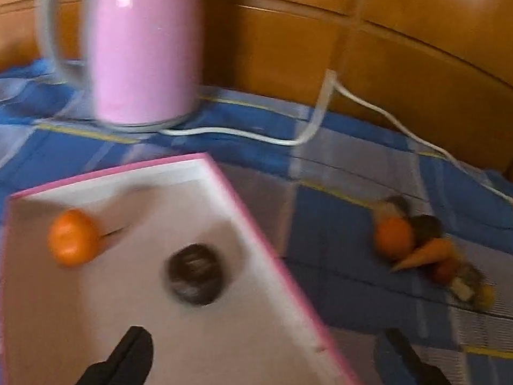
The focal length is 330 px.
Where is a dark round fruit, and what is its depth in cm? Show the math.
Pixel: (195, 271)
Opposite edges: (182, 249), (209, 303)
Size in the image = sqrt((209 - 182)^2 + (303 - 249)^2) = 60 px
Actual size: about 4.0 cm
Depth = focal length * actual size / size in the image = 330 * 4.0 / 60 = 22.0 cm
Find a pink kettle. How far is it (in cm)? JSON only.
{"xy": [141, 26], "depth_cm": 26.5}
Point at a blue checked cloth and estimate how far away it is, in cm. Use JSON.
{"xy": [311, 186], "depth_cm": 33.2}
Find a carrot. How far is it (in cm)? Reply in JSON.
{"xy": [440, 249], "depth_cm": 26.5}
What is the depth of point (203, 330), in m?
0.203
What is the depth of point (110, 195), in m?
0.268
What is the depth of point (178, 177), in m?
0.291
